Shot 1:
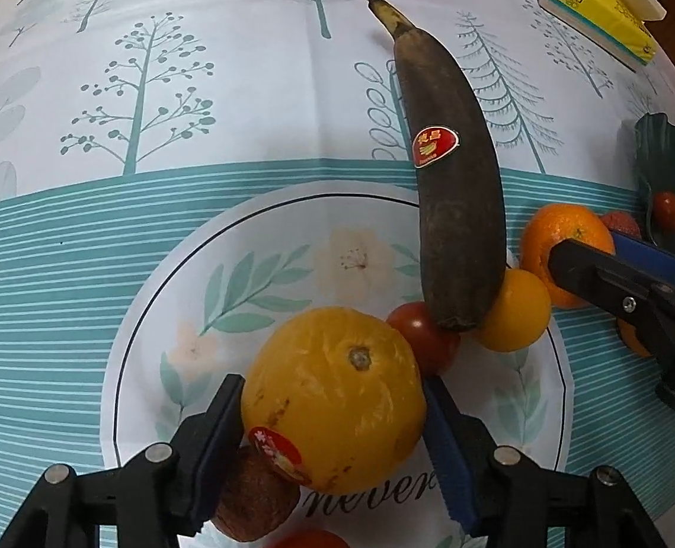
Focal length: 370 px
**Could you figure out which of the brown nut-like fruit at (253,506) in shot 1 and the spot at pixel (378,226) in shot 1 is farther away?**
The spot at pixel (378,226) in shot 1

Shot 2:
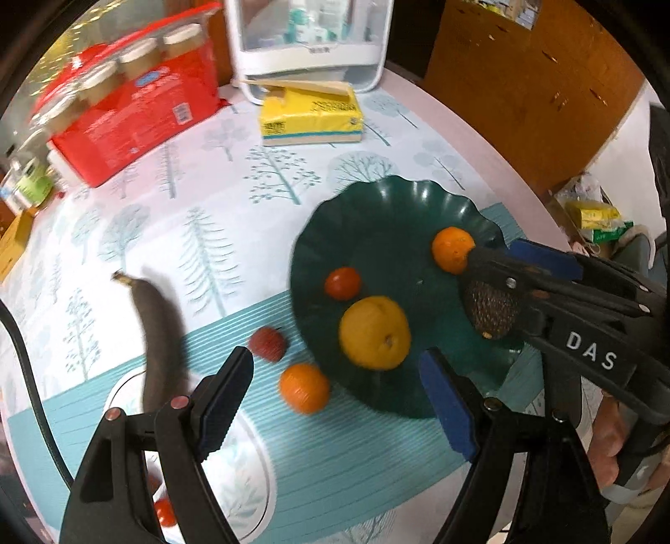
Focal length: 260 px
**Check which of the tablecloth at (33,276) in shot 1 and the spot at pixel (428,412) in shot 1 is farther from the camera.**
The tablecloth at (33,276) in shot 1

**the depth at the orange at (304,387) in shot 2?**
169 millimetres

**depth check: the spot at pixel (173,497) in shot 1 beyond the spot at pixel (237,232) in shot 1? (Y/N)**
N

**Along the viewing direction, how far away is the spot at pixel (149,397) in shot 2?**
152 millimetres

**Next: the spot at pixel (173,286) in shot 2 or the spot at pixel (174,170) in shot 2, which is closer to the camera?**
The spot at pixel (173,286) in shot 2

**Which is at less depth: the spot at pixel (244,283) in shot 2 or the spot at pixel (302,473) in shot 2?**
The spot at pixel (302,473) in shot 2

